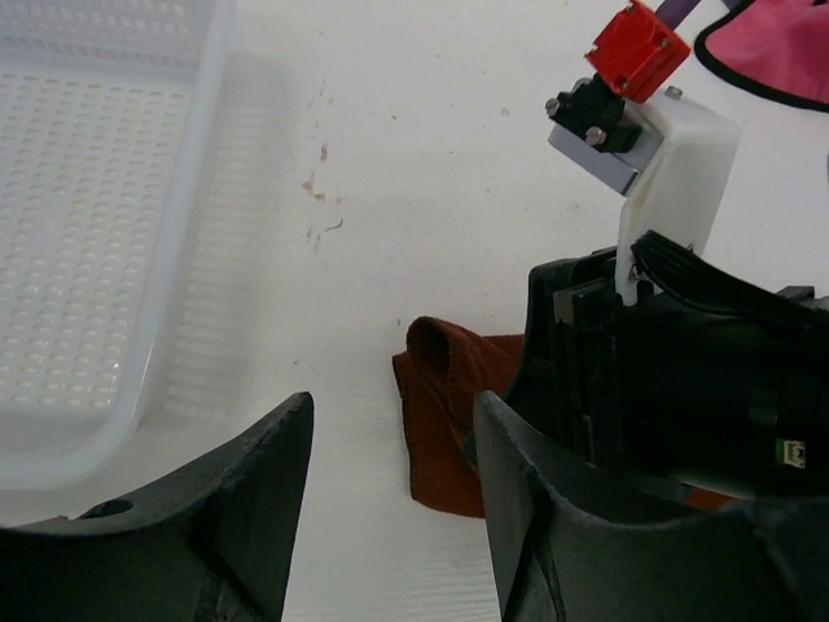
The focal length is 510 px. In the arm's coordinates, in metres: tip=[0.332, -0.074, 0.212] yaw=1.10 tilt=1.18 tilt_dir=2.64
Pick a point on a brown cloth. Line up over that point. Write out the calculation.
Brown cloth: at (442, 482)
Going straight down, the gripper lands at: (380, 452)
Offset right in the image ~ 0.040 m
Offset up in the image ~ -0.019 m
Image right, in the arm's axes = (cos(yaw), sin(yaw)) = (cos(1.10), sin(1.10)) = (0.454, 0.891)
Image up, in the arm's axes = (-sin(yaw), cos(yaw)) = (-0.891, 0.454)
Move = offset right * image right + offset up * image up = 0.040 * (0.454, 0.891) + (-0.019) * (-0.891, 0.454) = (0.035, 0.027) m
Target = tip + move = (0.332, -0.074) + (0.035, 0.027) = (0.367, -0.047) m
Length of the move = sqrt(0.035**2 + 0.027**2) = 0.044 m
Lined up before the move (within 0.02 m)? 0.044 >= 0.02, so no
